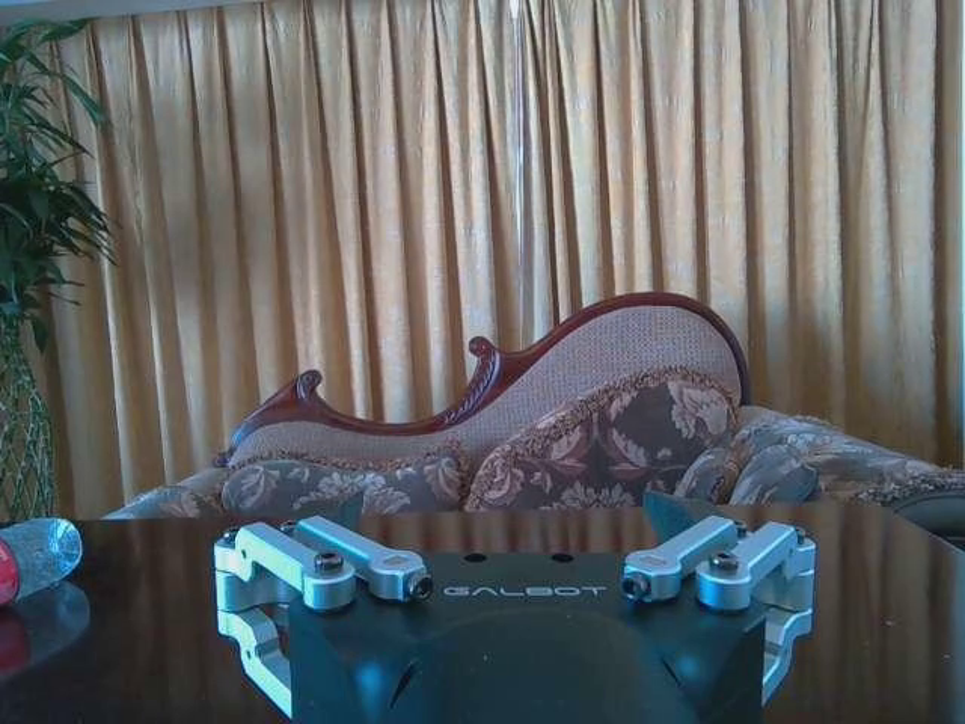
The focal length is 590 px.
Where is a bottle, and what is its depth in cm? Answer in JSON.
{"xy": [41, 549], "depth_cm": 53.0}
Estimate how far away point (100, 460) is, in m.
2.57
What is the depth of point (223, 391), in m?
2.54
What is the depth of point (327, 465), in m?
1.70
